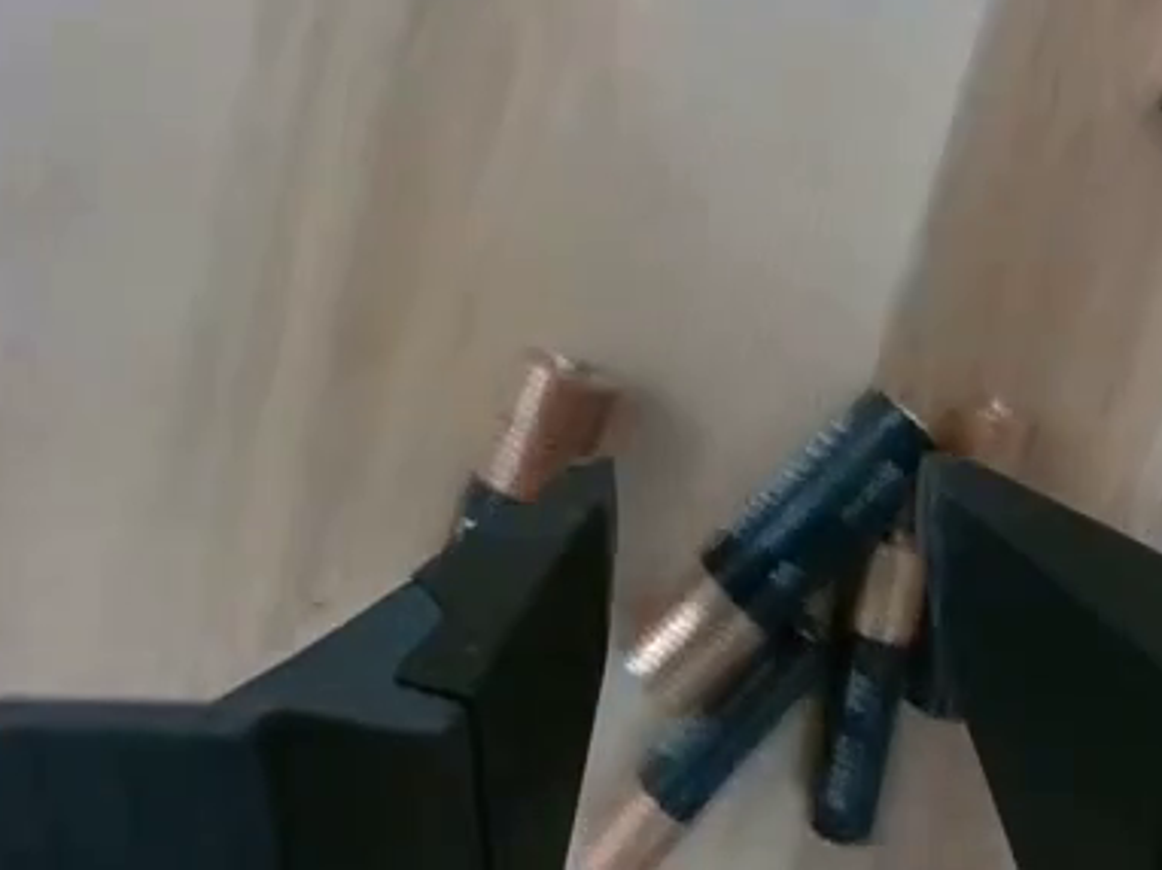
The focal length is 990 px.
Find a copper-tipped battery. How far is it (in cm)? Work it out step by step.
Position in the image: (822, 509)
Endpoints: (647, 686), (916, 417)
Span in pixels = √((916 - 647)² + (686 - 417)²) = 380 px
True span ≈ 5.0 cm
Distance from the camera = focal length · true span / span in pixels = 990 · 5.0 / 380 = 13.0 cm
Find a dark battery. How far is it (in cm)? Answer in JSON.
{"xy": [862, 701], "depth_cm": 13.1}
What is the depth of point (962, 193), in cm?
12.9
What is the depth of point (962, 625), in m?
0.093
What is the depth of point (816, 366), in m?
0.131
